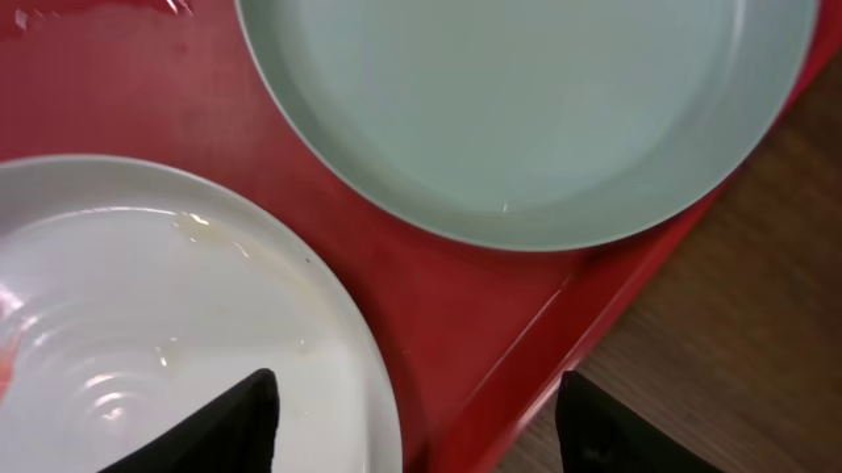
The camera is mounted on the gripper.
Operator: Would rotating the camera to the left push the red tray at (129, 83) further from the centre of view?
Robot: no
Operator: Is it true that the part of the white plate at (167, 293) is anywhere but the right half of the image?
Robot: yes
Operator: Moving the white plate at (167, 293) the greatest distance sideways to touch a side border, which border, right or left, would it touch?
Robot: right
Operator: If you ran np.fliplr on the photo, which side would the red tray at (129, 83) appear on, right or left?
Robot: right
